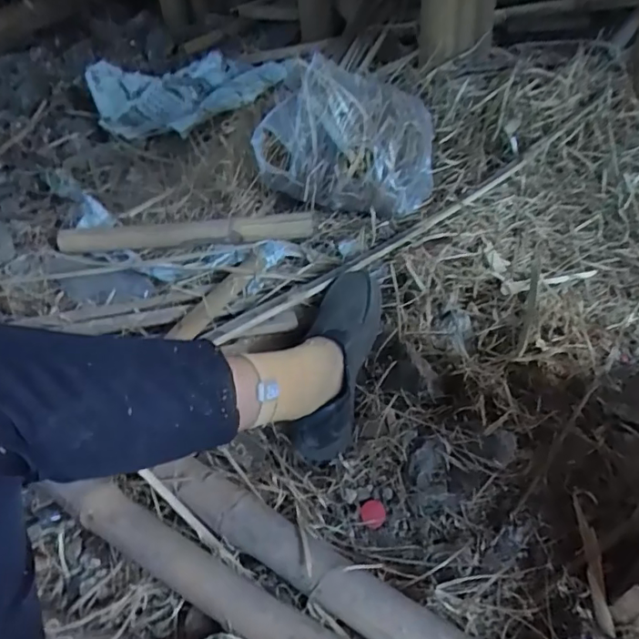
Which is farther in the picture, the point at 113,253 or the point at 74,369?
the point at 113,253

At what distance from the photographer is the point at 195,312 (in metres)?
0.759

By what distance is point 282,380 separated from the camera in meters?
0.629

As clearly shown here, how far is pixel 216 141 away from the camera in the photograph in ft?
3.633

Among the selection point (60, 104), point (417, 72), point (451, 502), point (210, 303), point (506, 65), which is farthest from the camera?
point (60, 104)

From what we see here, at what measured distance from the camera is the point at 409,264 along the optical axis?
79.7 cm

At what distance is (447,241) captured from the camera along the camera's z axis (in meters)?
0.812

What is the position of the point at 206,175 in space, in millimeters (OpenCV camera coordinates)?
(-208, -265, 975)

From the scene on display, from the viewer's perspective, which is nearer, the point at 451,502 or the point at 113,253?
the point at 451,502

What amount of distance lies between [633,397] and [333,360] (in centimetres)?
37.6

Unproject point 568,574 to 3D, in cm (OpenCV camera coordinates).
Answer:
(25.7, 26.4, 54.9)

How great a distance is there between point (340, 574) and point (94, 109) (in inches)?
48.88

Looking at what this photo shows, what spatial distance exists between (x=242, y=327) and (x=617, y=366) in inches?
19.56

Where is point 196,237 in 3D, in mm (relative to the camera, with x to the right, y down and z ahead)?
(-209, -139, 899)

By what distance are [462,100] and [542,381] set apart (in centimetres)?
60.3

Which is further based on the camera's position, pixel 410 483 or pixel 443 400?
pixel 443 400

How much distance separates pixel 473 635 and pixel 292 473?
0.819 ft

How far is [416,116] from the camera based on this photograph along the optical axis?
0.894 metres

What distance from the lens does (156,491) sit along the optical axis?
586mm

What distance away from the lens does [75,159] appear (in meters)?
1.232

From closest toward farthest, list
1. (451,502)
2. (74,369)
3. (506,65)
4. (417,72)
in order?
1. (74,369)
2. (451,502)
3. (506,65)
4. (417,72)

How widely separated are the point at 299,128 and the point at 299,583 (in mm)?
658

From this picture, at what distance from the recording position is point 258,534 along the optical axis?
55.2 centimetres
